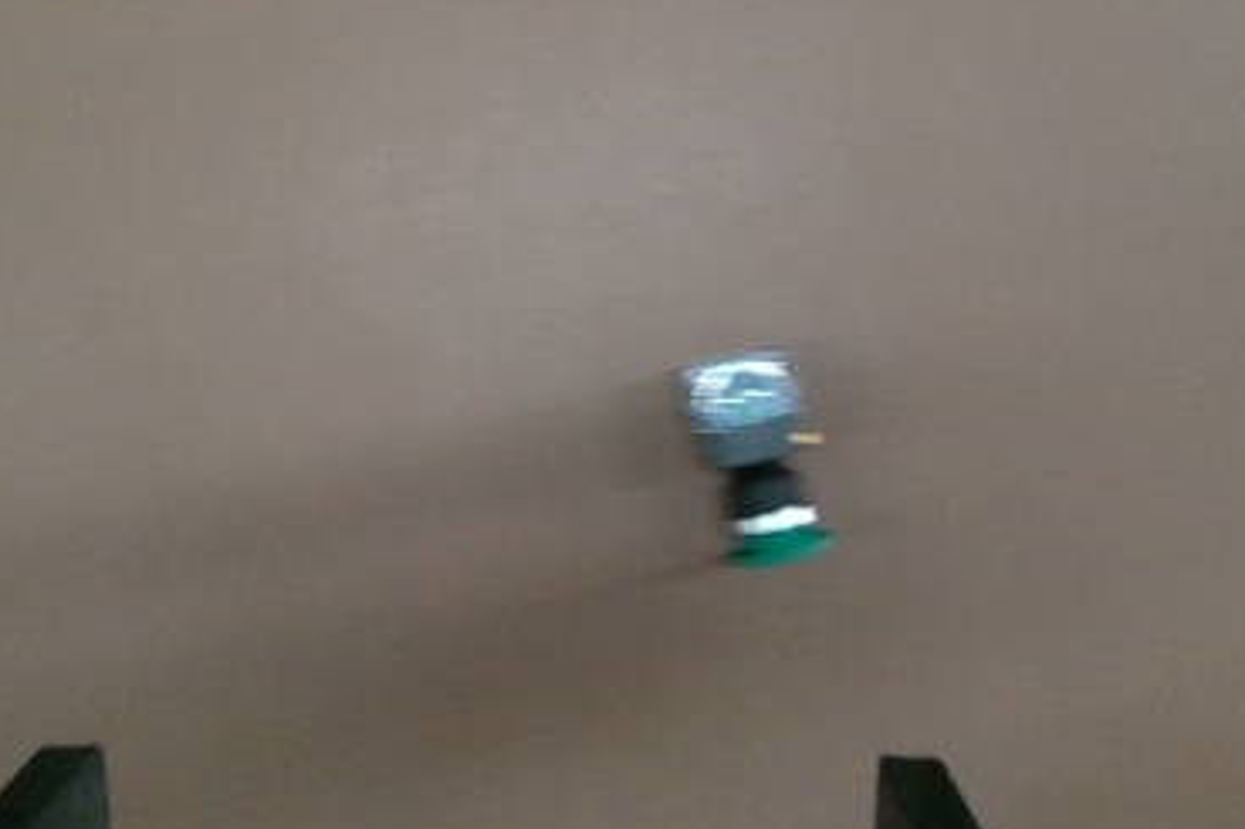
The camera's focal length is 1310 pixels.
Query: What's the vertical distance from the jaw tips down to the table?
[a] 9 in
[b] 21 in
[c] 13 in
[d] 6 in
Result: c
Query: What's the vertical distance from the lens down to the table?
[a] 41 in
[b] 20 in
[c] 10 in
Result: b
